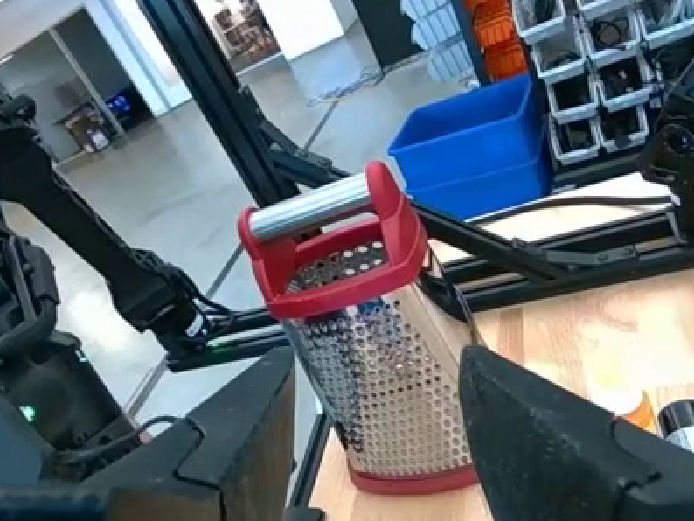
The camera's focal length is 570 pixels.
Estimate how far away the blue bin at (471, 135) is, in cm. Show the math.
True size: about 53.5 cm
Edges: (396, 160), (536, 116)
Size in pixels = sqrt((536 - 396)^2 + (160 - 116)^2) = 147 px
Distance = focal length * true size / size in pixels = 570 * 53.5 / 147 = 207.4 cm
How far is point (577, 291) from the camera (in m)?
0.532
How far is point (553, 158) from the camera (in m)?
2.067
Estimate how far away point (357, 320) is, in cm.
37.3
